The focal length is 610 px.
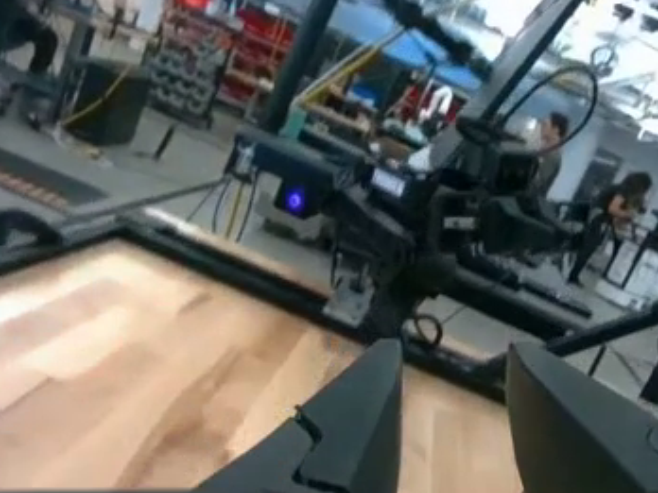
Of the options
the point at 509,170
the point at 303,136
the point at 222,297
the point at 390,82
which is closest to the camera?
the point at 509,170

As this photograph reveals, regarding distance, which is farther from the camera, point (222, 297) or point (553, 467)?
point (222, 297)

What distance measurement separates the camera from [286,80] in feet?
4.18

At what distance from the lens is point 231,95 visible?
5.61 meters

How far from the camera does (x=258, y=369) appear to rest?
25.84 inches

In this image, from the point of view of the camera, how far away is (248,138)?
1.23 m

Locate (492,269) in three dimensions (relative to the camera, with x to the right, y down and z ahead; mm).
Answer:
(320, 44, 1167)

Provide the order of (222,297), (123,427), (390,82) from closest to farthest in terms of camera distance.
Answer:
(123,427), (222,297), (390,82)

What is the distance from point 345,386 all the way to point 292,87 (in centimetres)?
124.4

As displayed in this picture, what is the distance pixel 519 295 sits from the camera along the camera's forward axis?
1.15m

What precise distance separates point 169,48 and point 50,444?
537.8 centimetres

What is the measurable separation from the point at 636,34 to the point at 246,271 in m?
5.15

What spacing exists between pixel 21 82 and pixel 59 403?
4589mm

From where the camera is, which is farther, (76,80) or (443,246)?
(76,80)

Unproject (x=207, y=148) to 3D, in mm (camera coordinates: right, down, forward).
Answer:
(-1072, -880, 5687)

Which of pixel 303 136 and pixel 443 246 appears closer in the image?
pixel 443 246

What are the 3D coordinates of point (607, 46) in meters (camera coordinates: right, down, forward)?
(2.376, -1.711, 4.999)

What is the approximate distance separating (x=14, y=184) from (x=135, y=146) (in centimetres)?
163.6

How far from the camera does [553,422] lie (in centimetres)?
7.8

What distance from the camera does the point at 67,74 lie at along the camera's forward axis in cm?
439.1

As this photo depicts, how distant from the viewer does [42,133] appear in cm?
432.1

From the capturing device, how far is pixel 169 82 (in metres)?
5.49

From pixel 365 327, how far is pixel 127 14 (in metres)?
5.08
